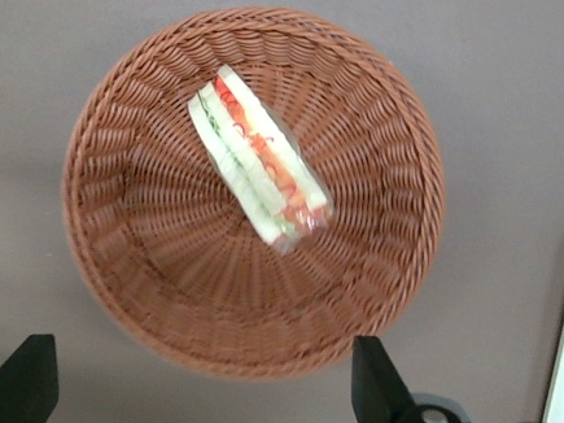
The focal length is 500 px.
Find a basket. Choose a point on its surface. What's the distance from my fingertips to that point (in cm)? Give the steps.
Where the fingertips would meet: at (208, 343), depth ~ 16.3 cm
Basket: at (169, 252), depth ~ 44.0 cm
Ahead = object depth - fingertip depth = 44.0 - 16.3 = 27.7 cm
Right of the fingertips ~ -5.5 cm
Down from the fingertips ~ 0.9 cm
Distance = sqrt(ahead**2 + right**2 + down**2) = sqrt(27.7**2 + (-5.5)**2 + 0.9**2) = 28.3 cm
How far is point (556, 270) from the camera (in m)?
0.447
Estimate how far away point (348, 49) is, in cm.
36.3
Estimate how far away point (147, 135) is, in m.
0.422
